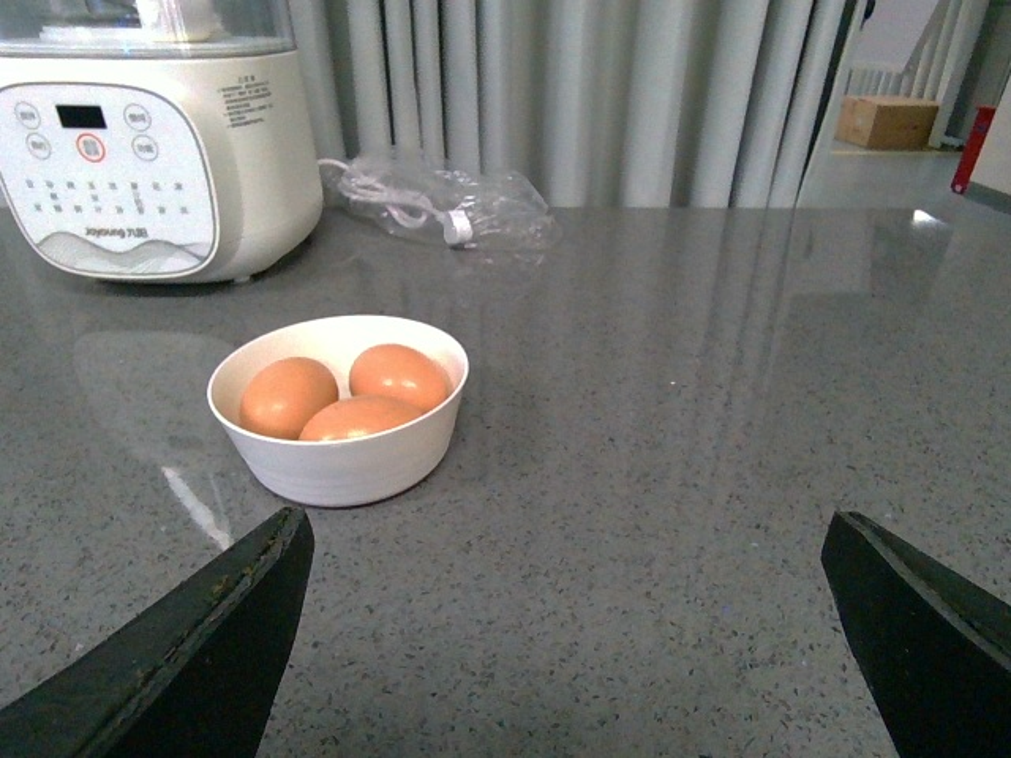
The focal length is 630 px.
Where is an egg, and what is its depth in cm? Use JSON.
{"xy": [293, 387], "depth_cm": 28.8}
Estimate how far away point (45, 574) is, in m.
0.246
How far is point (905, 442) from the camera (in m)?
0.327
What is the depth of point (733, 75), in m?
0.663
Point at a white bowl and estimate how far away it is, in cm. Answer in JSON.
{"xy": [345, 472], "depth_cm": 25.5}
